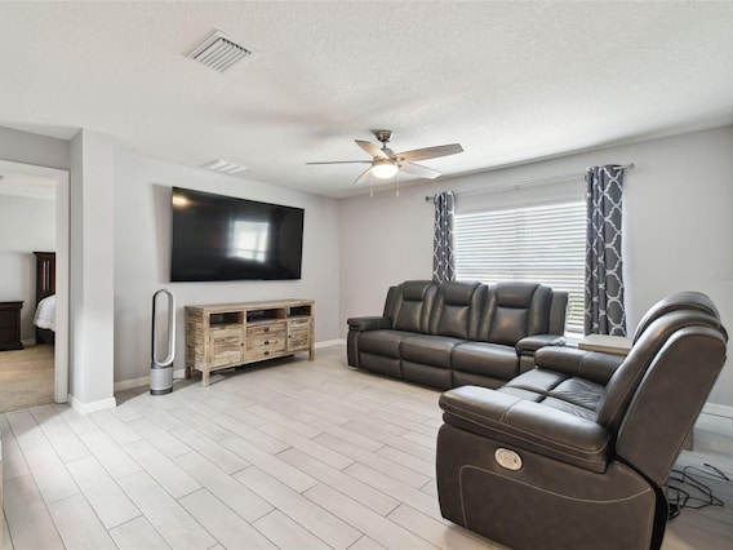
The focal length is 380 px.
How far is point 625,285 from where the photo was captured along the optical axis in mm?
3829

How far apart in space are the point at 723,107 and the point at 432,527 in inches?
143

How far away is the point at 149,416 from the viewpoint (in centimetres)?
310

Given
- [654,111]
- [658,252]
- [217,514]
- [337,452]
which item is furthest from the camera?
[658,252]

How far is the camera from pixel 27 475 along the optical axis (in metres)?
2.16

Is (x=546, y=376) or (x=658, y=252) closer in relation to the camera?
(x=546, y=376)

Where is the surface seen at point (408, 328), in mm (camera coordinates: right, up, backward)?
(518, -675, -4790)

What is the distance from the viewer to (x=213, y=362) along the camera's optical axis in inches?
159

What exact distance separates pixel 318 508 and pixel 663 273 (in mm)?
3654

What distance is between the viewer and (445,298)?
4.66 m

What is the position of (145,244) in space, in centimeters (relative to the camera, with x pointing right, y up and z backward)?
(-243, 33, -400)

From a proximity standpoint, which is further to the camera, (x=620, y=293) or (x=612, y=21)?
(x=620, y=293)

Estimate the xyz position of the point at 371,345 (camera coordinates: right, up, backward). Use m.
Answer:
(0.04, -0.83, -4.45)

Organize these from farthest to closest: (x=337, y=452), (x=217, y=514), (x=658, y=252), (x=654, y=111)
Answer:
(x=658, y=252) → (x=654, y=111) → (x=337, y=452) → (x=217, y=514)

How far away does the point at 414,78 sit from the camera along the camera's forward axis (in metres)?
2.44

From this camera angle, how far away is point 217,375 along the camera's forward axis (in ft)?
14.5

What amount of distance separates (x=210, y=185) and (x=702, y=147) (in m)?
5.04

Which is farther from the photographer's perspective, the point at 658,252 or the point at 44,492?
the point at 658,252

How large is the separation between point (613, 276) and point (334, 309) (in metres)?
3.97

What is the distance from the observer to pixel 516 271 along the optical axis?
4604mm

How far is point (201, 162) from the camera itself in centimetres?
419

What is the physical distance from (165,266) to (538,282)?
428 centimetres

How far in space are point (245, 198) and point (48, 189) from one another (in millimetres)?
3272
